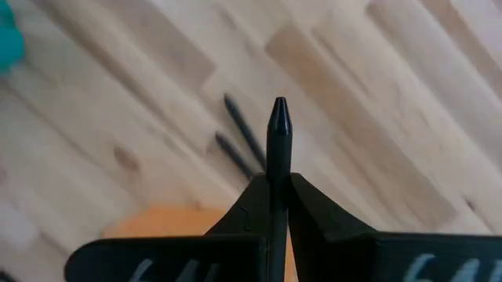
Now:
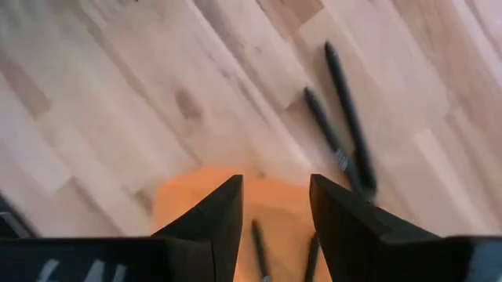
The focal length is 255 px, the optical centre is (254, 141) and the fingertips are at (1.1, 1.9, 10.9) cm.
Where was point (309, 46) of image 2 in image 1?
[212, 99]
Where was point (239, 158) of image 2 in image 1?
[177, 196]
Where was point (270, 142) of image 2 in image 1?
[198, 179]
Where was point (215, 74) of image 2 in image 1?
[143, 131]
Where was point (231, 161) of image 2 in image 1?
[171, 200]
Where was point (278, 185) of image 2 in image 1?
[214, 213]
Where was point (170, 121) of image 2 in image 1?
[113, 173]
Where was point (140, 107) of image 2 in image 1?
[85, 166]
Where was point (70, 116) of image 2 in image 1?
[26, 180]
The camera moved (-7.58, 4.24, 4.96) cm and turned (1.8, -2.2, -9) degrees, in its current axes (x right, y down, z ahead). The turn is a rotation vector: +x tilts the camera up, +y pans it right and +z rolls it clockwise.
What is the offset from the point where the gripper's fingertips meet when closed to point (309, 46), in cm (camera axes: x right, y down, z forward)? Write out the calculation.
In image 1: (212, 99)
Lens distortion: small
Corrected for the turn = (212, 99) rotated by (-1.8, 2.2, 9) degrees = (229, 102)
Parallax in x = 229 - 309 = -80 px
Pixels from centre = 229 - 254 = -25 px
Depth = (focal length * move right - pixels from centre * move ahead) / parallax = (255 * (-7.58) - (-25) * 4.96) / (-80) = (-1932.9 - (-124)) / (-80) = -1808.9 / (-80) = 22.6 cm
Right of the camera = (x - centre x) * depth / focal length = (309 - 254) * 22.6 / 255 = 4.9 cm
Down from the camera = (y - centre y) * depth / focal length = (46 - 141) * 22.6 / 255 = -8.4 cm
Offset = (right, down, depth) - fingertips = (4.9, -8.4, 22.6) - (1.1, 1.9, 10.9) = (3.8, -10.3, 11.7) cm
Is that point where the fingertips would close? no
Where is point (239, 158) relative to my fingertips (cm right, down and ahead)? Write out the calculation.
In image 1: (177, 196)
Lens distortion: small
Corrected for the turn = (177, 196) rotated by (-1.8, 2.2, 9) degrees = (179, 192)
Parallax in x = 179 - 239 = -60 px
Pixels from centre = 179 - 254 = -75 px
Depth = (focal length * move right - pixels from centre * move ahead) / parallax = (255 * (-7.58) - (-75) * 4.96) / (-60) = (-1932.9 - (-372)) / (-60) = -1560.9 / (-60) = 26.0 cm
Right of the camera = (x - centre x) * depth / focal length = (239 - 254) * 26.0 / 255 = -1.5 cm
Down from the camera = (y - centre y) * depth / focal length = (158 - 141) * 26.0 / 255 = 1.7 cm
Offset = (right, down, depth) - fingertips = (-1.5, 1.7, 26.0) - (1.1, 1.9, 10.9) = (-2.6, -0.2, 15.1) cm
Is that point where the fingertips would close? no
